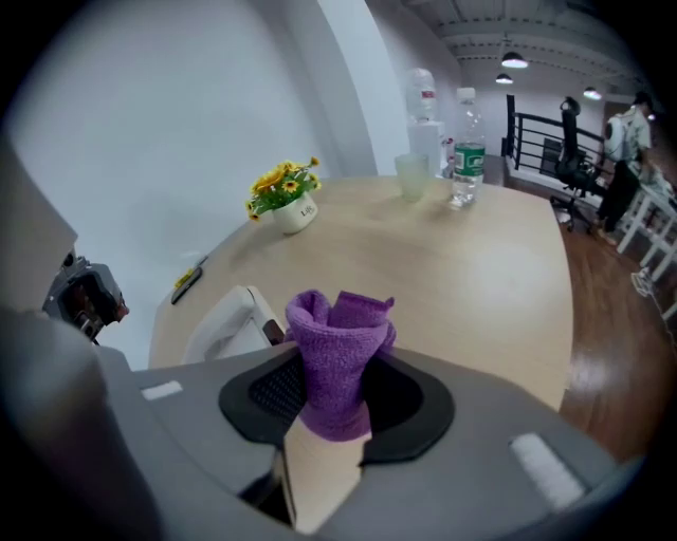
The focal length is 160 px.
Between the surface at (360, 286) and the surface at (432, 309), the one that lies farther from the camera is the surface at (360, 286).
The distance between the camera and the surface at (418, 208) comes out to three hundred twenty millimetres.
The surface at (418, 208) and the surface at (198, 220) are eight hundred thirteen millimetres apart.
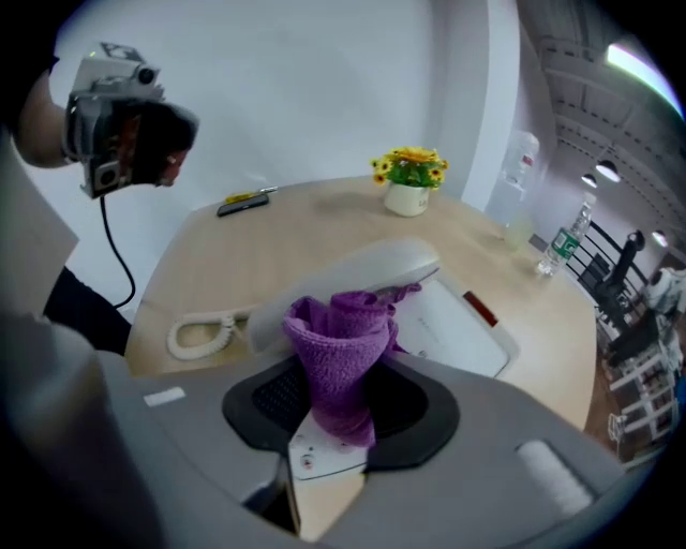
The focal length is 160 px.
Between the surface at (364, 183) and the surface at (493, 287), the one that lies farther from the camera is the surface at (364, 183).
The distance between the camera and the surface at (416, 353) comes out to one hundred nine millimetres.
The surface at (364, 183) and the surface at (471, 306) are six hundred twenty millimetres apart.
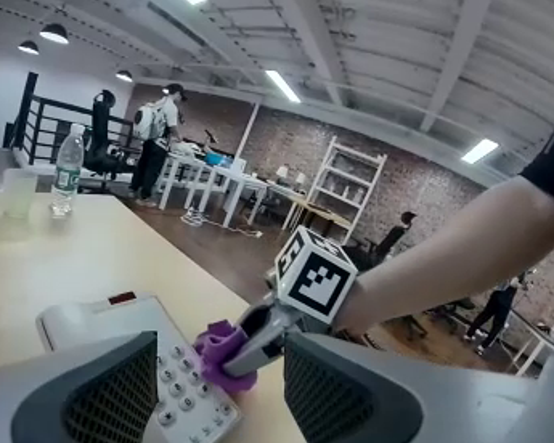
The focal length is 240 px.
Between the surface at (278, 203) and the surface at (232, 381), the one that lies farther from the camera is the surface at (278, 203).
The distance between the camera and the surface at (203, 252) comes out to two thousand four hundred fifty-nine millimetres.
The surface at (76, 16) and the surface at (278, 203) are five thousand six hundred seventy-one millimetres apart.
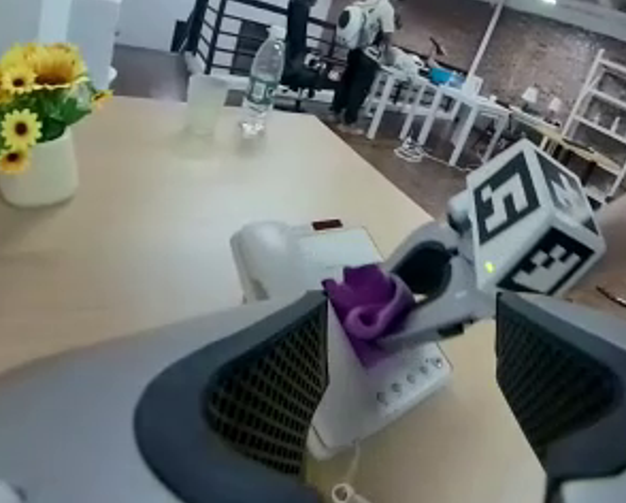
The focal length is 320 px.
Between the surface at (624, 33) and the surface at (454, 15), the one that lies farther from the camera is the surface at (454, 15).
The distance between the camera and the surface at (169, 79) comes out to three thousand one hundred seventy-two millimetres.
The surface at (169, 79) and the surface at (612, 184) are five thousand five hundred thirteen millimetres apart.
